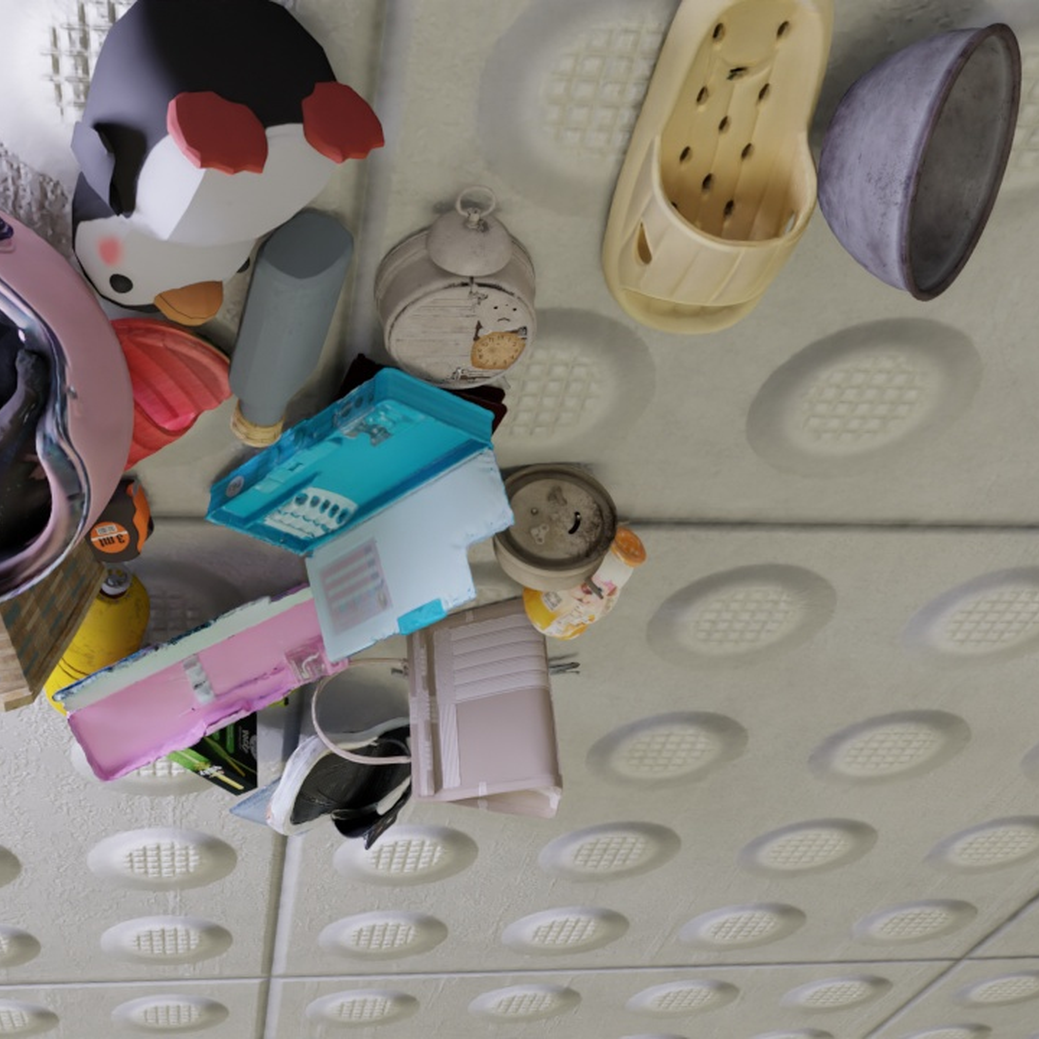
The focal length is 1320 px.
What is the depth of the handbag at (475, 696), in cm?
109.8
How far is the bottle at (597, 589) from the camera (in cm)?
106.0
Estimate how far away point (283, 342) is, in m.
0.81
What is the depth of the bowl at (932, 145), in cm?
72.9
